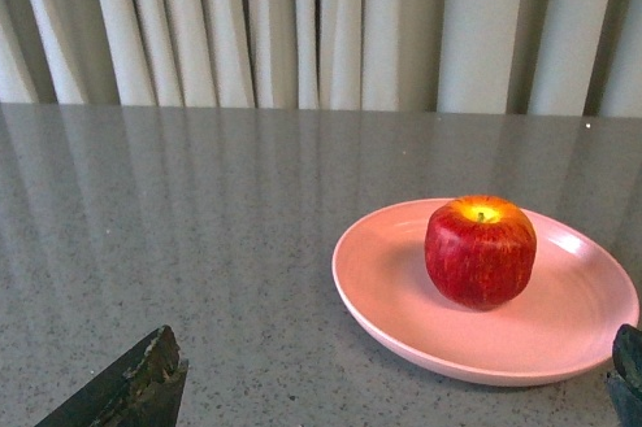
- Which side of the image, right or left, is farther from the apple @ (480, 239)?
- left
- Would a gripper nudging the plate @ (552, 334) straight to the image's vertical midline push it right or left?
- left
